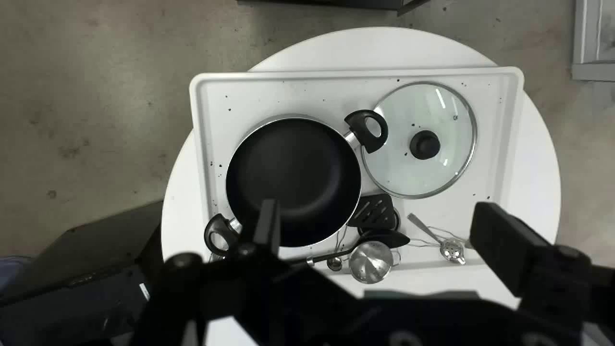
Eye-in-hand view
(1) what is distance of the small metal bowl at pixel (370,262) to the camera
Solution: 0.77 m or so.
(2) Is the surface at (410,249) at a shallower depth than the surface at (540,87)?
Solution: yep
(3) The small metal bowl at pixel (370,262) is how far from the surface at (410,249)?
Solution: My estimate is 0.11 m.
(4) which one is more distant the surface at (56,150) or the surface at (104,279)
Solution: Probably the surface at (56,150).
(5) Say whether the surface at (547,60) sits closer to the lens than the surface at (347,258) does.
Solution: nope
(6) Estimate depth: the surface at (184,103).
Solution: 1.43 m from the camera.
